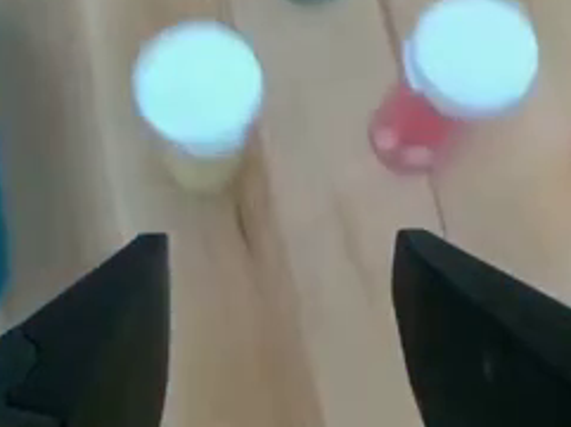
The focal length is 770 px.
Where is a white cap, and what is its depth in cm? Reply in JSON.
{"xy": [197, 77], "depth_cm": 16.4}
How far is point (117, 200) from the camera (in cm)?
21.7
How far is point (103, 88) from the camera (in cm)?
22.7
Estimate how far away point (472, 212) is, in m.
0.215
